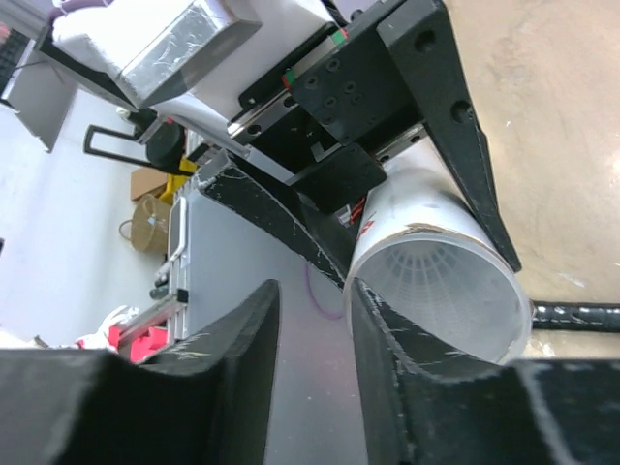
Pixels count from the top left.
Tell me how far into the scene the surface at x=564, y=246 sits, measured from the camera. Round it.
About 36 centimeters.
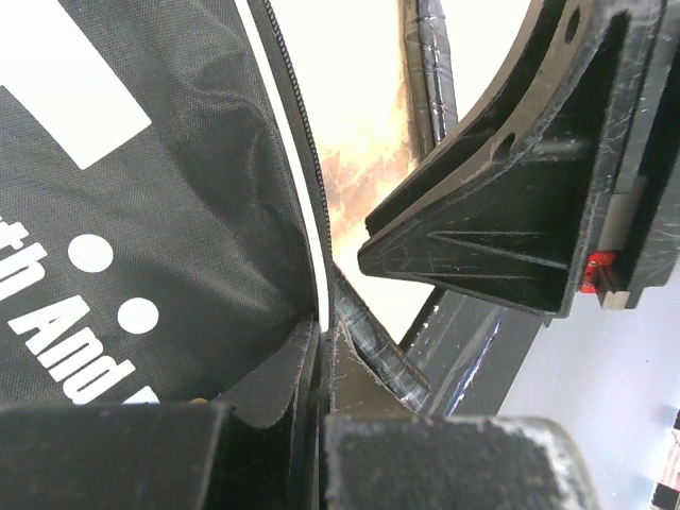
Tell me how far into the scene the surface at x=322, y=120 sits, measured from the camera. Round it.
About 22 centimeters.
